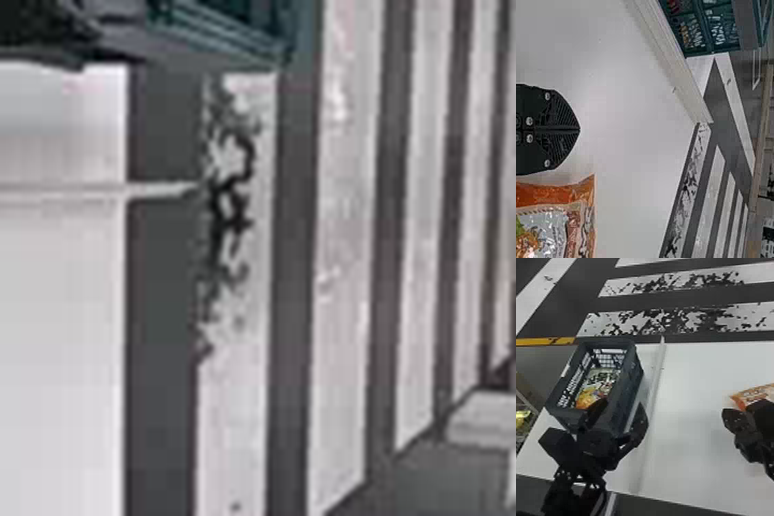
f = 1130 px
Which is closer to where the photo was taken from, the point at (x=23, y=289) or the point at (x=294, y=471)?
point at (x=23, y=289)
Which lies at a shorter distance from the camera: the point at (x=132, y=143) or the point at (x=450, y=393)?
point at (x=132, y=143)
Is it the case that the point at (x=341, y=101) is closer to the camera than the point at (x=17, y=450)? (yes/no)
No
